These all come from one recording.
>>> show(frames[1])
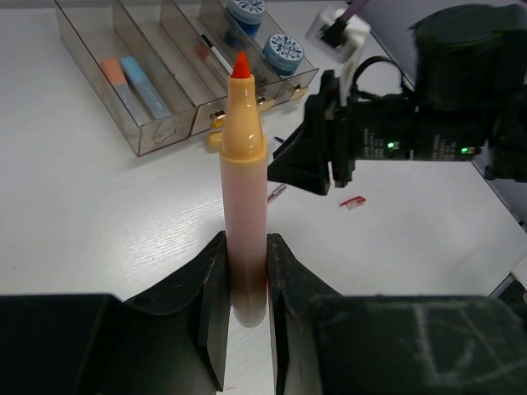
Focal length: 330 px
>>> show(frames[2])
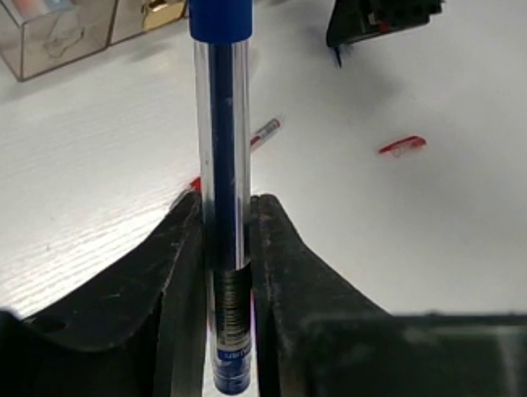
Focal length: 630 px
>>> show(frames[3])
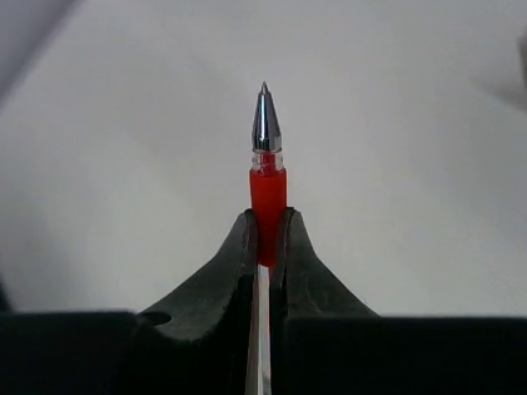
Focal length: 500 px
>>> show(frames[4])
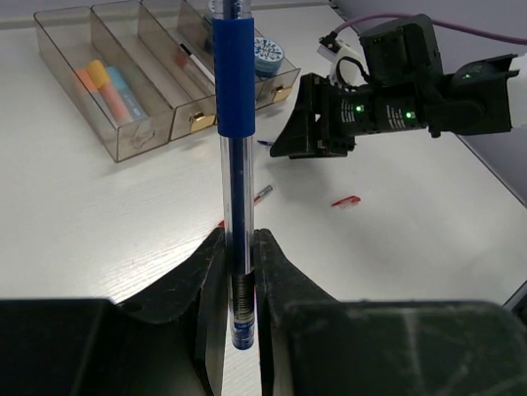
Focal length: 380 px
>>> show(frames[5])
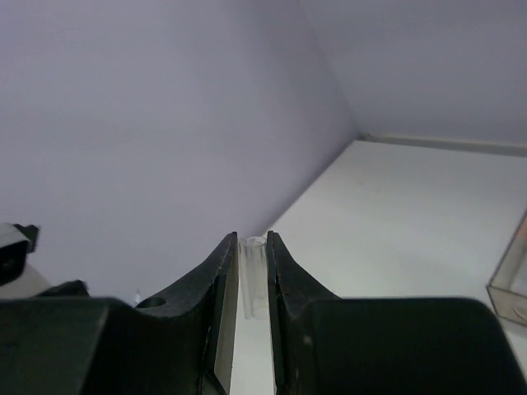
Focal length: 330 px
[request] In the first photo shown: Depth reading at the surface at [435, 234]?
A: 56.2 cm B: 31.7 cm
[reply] A
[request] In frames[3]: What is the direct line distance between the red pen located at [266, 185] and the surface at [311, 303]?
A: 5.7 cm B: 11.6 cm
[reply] A
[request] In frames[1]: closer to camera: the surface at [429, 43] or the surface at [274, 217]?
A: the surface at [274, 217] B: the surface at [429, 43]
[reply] B
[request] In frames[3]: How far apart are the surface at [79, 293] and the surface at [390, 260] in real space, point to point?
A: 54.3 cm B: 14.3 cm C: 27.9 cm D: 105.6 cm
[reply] C
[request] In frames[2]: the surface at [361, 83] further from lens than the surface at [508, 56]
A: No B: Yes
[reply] A
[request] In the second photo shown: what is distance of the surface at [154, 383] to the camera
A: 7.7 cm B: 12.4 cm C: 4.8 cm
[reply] A
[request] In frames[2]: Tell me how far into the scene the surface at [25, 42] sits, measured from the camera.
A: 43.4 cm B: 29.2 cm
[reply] A
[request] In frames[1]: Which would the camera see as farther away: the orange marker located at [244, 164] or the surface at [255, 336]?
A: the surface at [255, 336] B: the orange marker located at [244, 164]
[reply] B
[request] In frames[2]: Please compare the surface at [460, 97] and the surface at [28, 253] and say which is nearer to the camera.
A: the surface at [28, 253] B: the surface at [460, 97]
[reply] A
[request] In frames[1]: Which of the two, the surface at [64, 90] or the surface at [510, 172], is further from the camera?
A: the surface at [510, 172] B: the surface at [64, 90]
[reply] B
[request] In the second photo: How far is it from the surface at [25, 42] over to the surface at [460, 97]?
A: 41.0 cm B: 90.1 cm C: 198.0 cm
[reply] A
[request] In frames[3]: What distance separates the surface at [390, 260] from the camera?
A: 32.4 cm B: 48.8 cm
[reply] A
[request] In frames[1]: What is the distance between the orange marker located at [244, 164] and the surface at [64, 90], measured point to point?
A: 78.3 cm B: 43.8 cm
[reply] B
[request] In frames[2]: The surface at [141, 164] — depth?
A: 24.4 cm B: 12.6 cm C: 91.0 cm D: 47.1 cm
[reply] D
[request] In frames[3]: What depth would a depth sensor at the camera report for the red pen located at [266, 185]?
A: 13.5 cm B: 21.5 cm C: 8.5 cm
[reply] A
